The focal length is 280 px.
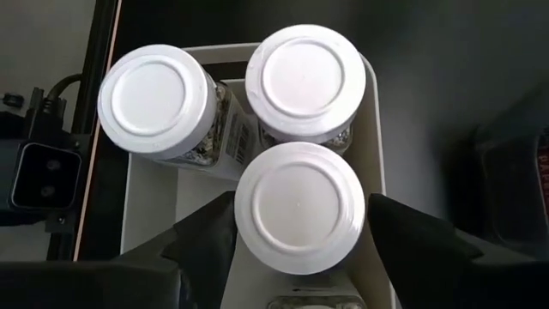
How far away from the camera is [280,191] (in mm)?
100

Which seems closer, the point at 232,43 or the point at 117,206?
the point at 117,206

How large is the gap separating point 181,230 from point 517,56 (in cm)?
27.3

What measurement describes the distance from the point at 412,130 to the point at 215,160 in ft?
0.509

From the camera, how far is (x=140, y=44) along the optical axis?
0.254m

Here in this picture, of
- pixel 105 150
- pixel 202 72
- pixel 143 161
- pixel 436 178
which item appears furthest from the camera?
pixel 105 150

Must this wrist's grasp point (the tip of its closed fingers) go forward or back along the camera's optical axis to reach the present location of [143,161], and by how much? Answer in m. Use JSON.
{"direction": "forward", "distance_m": 0.061}

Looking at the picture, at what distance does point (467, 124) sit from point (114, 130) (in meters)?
0.230

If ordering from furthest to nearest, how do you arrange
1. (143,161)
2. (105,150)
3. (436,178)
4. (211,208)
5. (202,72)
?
1. (105,150)
2. (436,178)
3. (143,161)
4. (202,72)
5. (211,208)

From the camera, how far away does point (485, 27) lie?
223 millimetres

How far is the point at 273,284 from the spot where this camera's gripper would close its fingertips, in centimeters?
11.4

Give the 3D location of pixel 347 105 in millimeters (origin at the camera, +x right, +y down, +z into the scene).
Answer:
(25, -19, 99)

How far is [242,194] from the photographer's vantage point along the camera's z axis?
0.100 metres

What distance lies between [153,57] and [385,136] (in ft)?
0.553

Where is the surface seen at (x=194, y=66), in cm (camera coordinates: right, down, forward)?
(-3.3, -3.6, 10.9)

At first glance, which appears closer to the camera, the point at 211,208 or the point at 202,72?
the point at 211,208

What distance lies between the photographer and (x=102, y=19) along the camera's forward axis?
250 millimetres

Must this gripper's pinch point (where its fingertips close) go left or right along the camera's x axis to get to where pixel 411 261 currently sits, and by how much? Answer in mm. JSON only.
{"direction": "right", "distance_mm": 27}

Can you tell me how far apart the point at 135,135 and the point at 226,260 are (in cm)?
5.8

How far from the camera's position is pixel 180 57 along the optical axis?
0.110m

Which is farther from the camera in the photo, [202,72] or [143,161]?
[143,161]

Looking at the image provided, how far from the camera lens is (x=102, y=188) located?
22.5 centimetres

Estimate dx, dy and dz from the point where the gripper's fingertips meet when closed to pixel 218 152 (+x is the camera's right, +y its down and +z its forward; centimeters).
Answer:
(-3.8, -2.1, 2.0)

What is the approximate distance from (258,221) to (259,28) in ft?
0.658

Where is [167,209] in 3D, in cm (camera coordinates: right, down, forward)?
(-8.0, 3.7, 20.0)

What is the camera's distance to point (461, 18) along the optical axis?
0.742 feet

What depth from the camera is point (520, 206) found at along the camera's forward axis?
0.166 m
